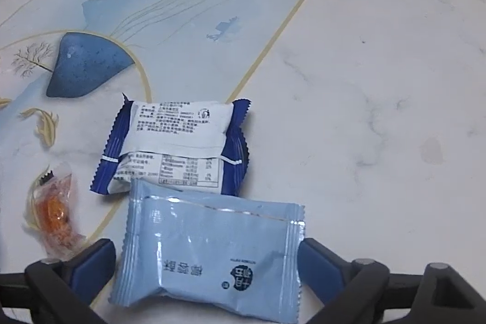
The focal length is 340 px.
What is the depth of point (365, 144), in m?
0.189
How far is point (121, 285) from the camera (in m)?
0.146
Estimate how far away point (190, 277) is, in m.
0.143
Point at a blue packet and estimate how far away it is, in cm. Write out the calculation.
Location: (226, 252)
Opposite edges: (204, 302), (221, 195)
Span in the image = sqrt((221 - 204)^2 + (302 - 195)^2) = 108 px
Physical span ≈ 5.0 cm
Distance from the camera = focal length * physical span / span in the image = 340 * 5.0 / 108 = 15.7 cm
